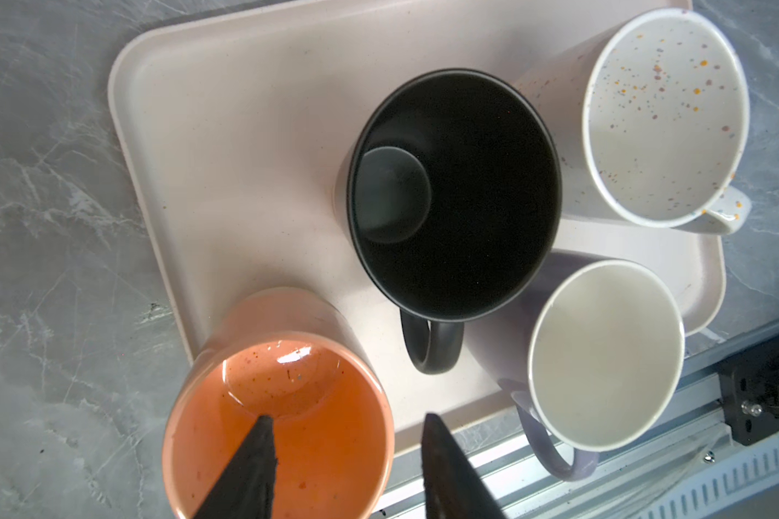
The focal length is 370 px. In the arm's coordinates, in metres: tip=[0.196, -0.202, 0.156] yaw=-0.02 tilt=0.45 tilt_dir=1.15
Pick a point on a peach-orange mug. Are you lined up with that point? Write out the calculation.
Peach-orange mug: at (291, 445)
Going straight down, the gripper lands at: (302, 299)
Error right in the picture ~ -0.010 m
Error up in the picture ~ -0.068 m
Picture right, in the arm's axes = (cos(yaw), sin(yaw)) = (cos(-0.02), sin(-0.02)) = (1.000, -0.020)
Picture up, in the arm's axes = (-sin(yaw), cos(yaw)) = (0.020, 1.000)
Move = error right * picture right + error up * picture up = -0.010 * (1.000, -0.020) + (-0.068) * (0.020, 1.000) = (-0.011, -0.068) m
Target = tip + move = (0.196, -0.202) + (-0.011, -0.068) = (0.185, -0.270) m
Distance to move = sqrt((-0.011)**2 + (-0.068)**2) = 0.069 m
Lined up (within 0.02 m)? 0.069 >= 0.02, so no
